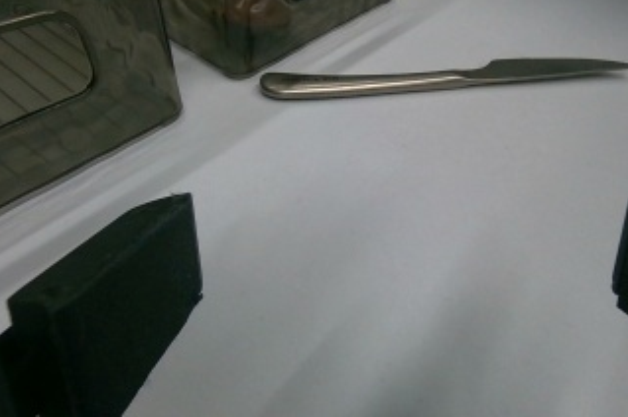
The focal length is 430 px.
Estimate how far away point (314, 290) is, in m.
0.151
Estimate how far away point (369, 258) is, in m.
0.163
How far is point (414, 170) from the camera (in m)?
0.197
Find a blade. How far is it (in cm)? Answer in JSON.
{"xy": [528, 67], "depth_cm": 26.1}
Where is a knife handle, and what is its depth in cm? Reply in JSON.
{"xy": [282, 85], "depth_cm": 21.7}
